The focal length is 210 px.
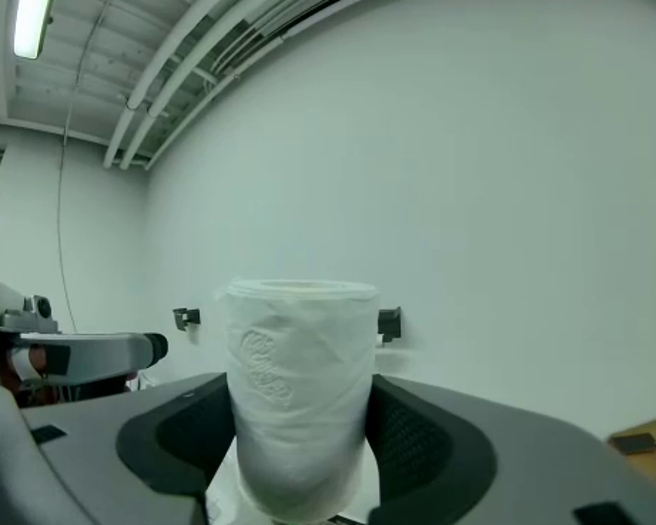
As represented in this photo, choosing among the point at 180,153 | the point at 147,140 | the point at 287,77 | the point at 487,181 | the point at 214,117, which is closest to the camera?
the point at 487,181

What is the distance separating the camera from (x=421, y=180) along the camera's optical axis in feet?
2.157

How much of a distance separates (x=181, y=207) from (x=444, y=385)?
6.221ft

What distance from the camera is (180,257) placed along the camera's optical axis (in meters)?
1.381

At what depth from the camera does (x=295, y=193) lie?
0.889m

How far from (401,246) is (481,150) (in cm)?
40.4

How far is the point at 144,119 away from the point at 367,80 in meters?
1.783

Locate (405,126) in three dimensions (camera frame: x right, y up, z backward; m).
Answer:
(0.283, 0.482, -0.682)

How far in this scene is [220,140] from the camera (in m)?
1.222

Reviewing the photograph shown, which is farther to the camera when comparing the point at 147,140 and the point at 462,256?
the point at 147,140

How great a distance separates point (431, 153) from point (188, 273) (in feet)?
4.980

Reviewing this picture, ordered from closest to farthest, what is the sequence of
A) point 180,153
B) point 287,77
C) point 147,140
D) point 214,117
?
point 287,77 < point 214,117 < point 180,153 < point 147,140

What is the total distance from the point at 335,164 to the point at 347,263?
0.389 metres

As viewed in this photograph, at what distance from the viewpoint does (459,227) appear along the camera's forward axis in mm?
600

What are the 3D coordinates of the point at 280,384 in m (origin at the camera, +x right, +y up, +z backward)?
(-0.015, -0.039, -0.061)

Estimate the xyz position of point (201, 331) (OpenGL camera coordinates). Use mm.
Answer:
(-805, -446, -1203)

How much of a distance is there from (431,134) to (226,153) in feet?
3.756

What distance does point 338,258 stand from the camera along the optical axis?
0.780 m

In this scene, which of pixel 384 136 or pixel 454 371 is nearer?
pixel 454 371

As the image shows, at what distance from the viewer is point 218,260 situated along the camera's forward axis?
113.1 cm

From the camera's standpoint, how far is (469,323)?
571 mm

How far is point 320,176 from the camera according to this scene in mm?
836
